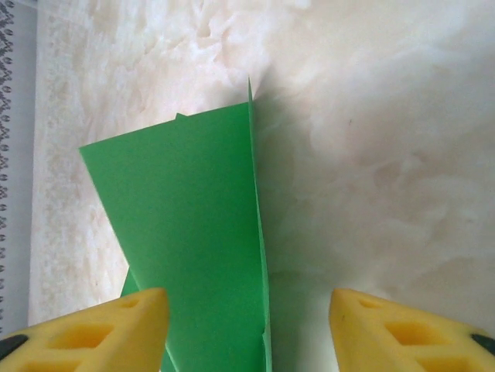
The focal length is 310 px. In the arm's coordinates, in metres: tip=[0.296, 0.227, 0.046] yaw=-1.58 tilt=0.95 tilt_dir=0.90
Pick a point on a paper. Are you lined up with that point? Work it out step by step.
Paper: at (174, 181)
Spot straight below the gripper: (319, 284)
Error right in the image ≈ -0.031 m
Error up in the image ≈ 0.040 m
Image right, in the arm's axes = (cos(yaw), sin(yaw)) = (cos(-1.58), sin(-1.58)) = (-0.009, -1.000)
Image up, in the arm's axes = (-sin(yaw), cos(yaw)) = (1.000, -0.009)
Move = error right × image right + error up × image up = -0.031 × (-0.009, -1.000) + 0.040 × (1.000, -0.009) = (0.040, 0.031) m
Goal = tip + move = (0.296, 0.227) + (0.040, 0.031) = (0.336, 0.258) m
Length of the move = √(0.040² + 0.031²) = 0.051 m
Lined up (within 0.02 m)? 0.051 ≥ 0.02, so no
